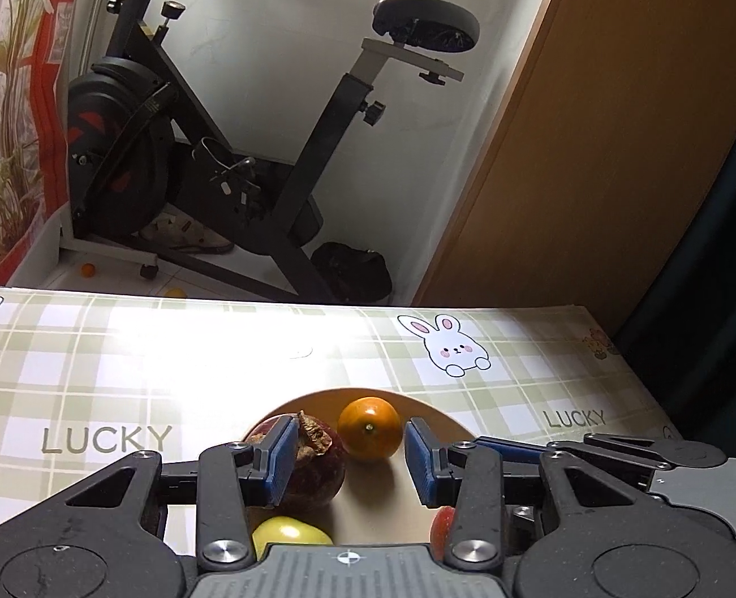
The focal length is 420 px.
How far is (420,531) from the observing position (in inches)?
9.48

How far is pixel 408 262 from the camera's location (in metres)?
1.295

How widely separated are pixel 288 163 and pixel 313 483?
803mm

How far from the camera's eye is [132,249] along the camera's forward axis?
41.17 inches

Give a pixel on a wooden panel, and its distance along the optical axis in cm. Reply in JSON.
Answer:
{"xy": [612, 142], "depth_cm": 44.5}

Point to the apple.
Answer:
(440, 527)

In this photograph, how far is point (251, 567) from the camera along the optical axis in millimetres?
52

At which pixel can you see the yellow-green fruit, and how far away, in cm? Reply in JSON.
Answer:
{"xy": [290, 530], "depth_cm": 17.9}

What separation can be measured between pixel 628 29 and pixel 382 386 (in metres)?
0.502

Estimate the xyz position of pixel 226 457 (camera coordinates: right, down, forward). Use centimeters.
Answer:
(-3.4, 3.9, 9.4)

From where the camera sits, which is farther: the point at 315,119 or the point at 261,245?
the point at 315,119

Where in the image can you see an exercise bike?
(223, 142)

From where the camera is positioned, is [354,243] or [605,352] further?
[354,243]

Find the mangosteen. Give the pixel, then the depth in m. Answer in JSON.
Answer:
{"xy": [321, 470], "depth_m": 0.208}

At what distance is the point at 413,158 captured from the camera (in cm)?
115.4

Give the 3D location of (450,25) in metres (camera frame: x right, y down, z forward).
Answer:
(0.141, -0.459, 0.593)

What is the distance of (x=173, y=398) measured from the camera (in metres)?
0.269

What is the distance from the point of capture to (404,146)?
1134mm

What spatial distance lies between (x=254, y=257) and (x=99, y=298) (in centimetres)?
87.7

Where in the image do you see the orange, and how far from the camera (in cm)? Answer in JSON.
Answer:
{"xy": [370, 426], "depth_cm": 25.2}

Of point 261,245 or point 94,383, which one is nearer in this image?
point 94,383

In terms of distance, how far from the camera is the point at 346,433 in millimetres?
249

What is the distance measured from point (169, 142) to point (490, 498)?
3.398ft
